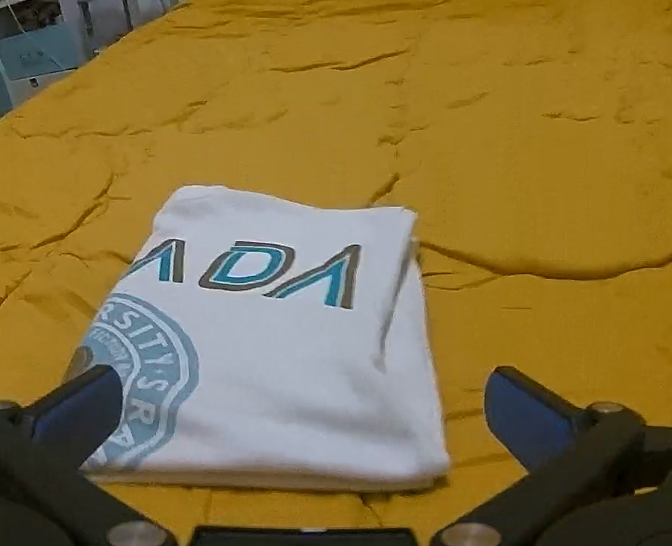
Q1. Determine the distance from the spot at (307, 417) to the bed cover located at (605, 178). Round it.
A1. The distance is about 42 cm.

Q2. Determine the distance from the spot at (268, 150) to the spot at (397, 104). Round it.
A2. The distance is about 22 cm.

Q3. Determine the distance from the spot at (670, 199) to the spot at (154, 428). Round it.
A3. The distance is about 50 cm.

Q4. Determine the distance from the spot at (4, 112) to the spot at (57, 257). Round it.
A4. The distance is about 94 cm.

